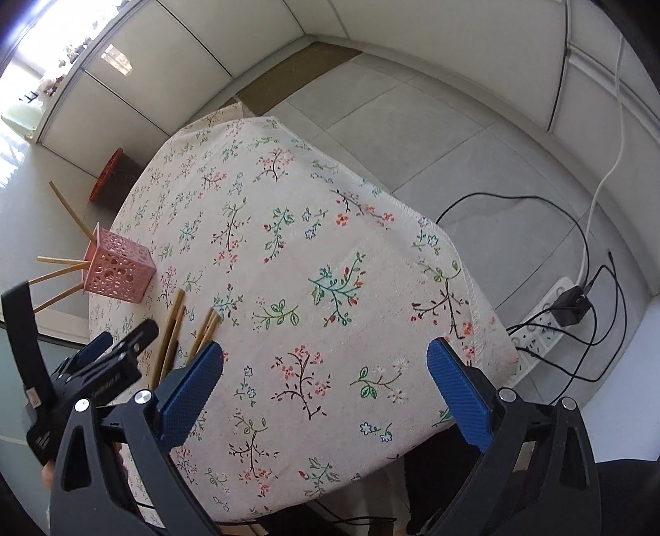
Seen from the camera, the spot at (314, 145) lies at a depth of 0.61 m.
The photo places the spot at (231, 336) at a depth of 0.22 m.
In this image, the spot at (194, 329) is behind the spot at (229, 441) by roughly 0.05 m.
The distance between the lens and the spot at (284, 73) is 0.84 m.
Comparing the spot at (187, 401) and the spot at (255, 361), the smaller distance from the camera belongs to the spot at (187, 401).
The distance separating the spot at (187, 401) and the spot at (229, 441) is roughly 0.16 m.
